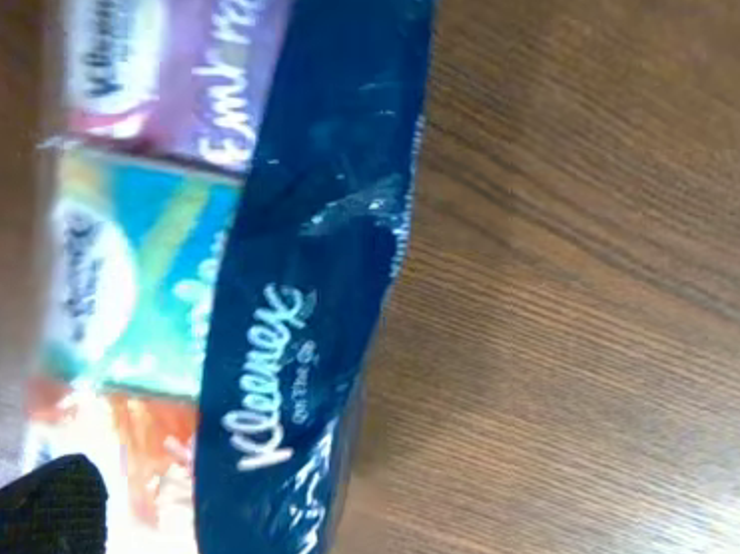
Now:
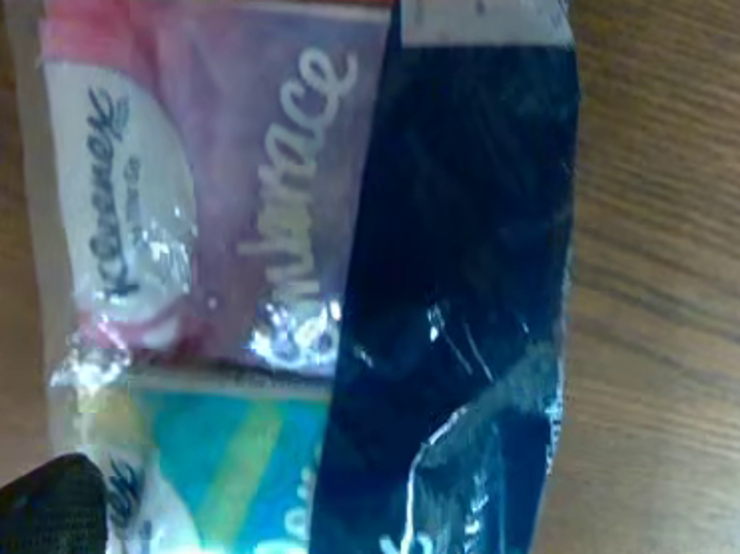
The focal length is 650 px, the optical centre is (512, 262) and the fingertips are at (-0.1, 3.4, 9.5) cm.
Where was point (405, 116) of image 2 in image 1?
out of view
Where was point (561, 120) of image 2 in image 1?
[421, 19]
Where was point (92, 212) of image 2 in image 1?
[87, 32]
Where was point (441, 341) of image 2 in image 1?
[325, 155]
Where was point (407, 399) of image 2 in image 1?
[296, 189]
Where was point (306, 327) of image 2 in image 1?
[232, 132]
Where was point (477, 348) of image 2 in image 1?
[349, 165]
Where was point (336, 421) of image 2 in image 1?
[245, 201]
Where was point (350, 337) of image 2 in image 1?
[263, 145]
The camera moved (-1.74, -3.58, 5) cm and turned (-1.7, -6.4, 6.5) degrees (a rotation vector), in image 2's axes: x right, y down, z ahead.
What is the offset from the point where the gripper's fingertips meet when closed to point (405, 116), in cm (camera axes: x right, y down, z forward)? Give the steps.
Match in image 1: out of view, so can't triangulate
Estimated depth ≈ 8.7 cm
Right of the camera = (x - centre x) · depth / focal length = (405 - 512) · 8.7 / 650 = -1.4 cm
Down from the camera = (y - centre y) · depth / focal length = (116 - 262) · 8.7 / 650 = -2.0 cm
From the fingertips = (right, down, depth) - fingertips = (-1.4, -2.0, 8.7) - (-0.1, 3.4, 9.5) = (-1.3, -5.4, -0.8) cm
Would the fingertips close on that exact spot? no
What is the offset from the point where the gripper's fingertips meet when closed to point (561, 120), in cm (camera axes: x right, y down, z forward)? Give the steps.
Match in image 1: (421, 19)
Lens distortion: small
With the camera's turn undone = (421, 19) rotated by (1.7, 6.4, -6.5) degrees = (466, 8)
Disparity in y = 8 - 120 = -112 px
Pixels from centre = 8 - 262 = -254 px
Depth = (focal length · move down - pixels from centre · move ahead) / disparity = (650 · (-3.58) - (-254) · 5) / (-112) = (-2327 - (-1270)) / (-112) = -1057 / (-112) = 9.4 cm
Right of the camera = (x - centre x) · depth / focal length = (561 - 512) · 9.4 / 650 = 0.7 cm
Down from the camera = (y - centre y) · depth / focal length = (120 - 262) · 9.4 / 650 = -2.1 cm
From the fingertips = (right, down, depth) - fingertips = (0.7, -2.1, 9.4) - (-0.1, 3.4, 9.5) = (0.8, -5.5, -0.1) cm
Would the fingertips close on that exact spot? no
